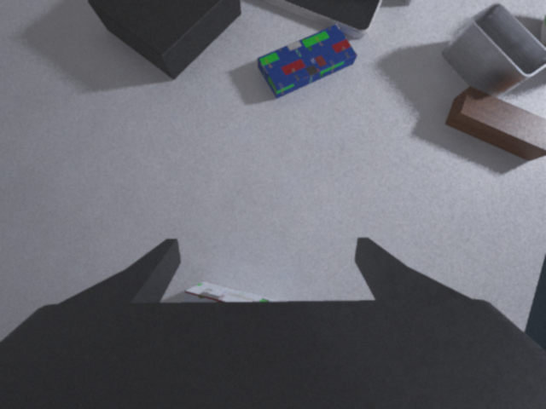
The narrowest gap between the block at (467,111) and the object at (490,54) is 0.010 m.
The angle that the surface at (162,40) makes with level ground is 0 degrees.
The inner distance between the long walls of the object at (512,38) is 0.032 m.
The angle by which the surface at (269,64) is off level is 1 degree.
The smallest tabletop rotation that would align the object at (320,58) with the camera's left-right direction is 28 degrees.
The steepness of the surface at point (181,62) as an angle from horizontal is 90 degrees.
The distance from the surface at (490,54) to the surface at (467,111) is 0.051 m.
